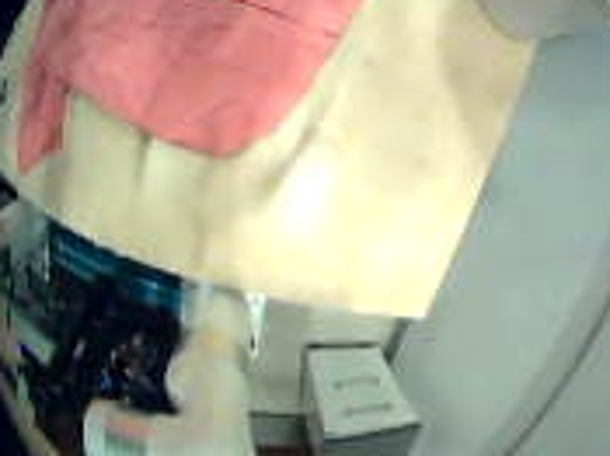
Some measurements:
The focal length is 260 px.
Prompt: Point <294, 405> or point <447, 353>: which one is nearer the camera? Reply in plain English.
Response: Point <447, 353>, by the look of it.

Prompt: Quick sanity check: point <545, 304> more than 40 inches out from the camera? (Y/N)
Response: N

Prompt: Can you tell how far point <590, 88> is from the camera (inches)? Reply in plain English.
Response: I'd say 16.4 inches.

